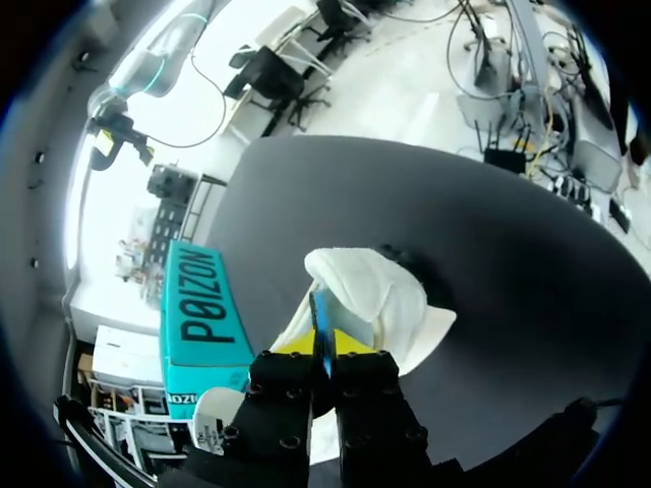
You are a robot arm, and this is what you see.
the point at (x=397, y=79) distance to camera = 50.3 inches
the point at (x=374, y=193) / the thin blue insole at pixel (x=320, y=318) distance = 6.7 inches
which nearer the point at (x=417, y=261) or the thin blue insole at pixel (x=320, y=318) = the thin blue insole at pixel (x=320, y=318)
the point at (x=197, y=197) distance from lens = 98.4 inches
